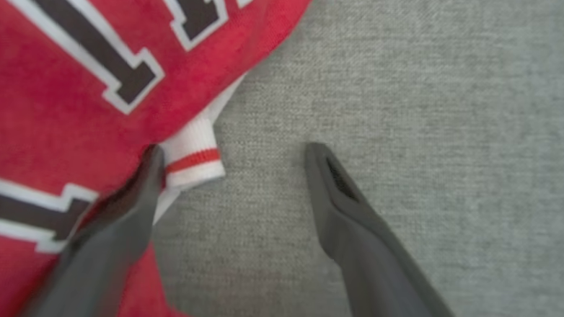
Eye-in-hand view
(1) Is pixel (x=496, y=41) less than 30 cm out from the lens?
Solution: yes
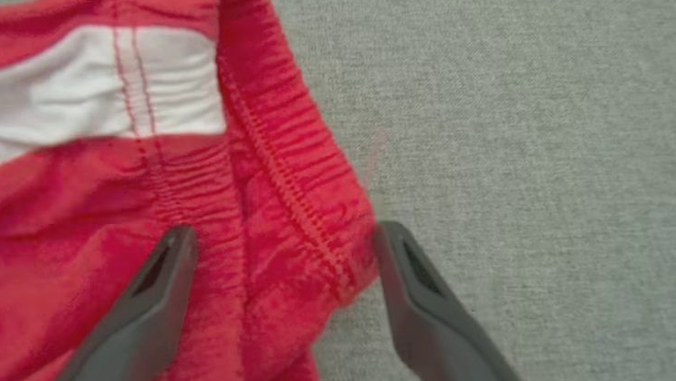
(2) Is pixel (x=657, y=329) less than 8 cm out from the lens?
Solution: no
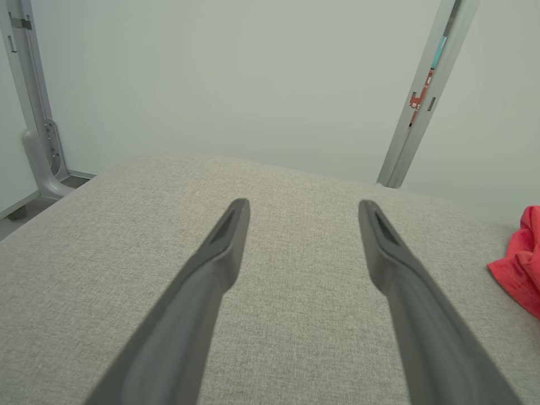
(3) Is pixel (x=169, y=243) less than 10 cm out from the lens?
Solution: no
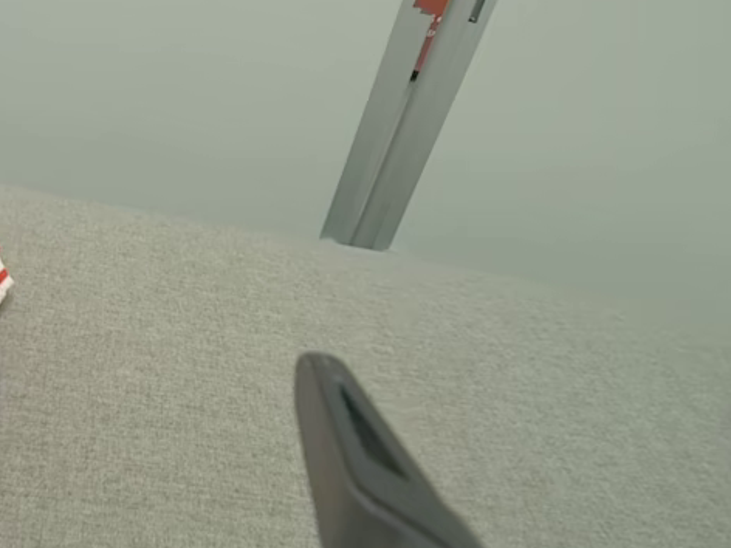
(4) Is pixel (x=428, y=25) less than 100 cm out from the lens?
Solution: yes
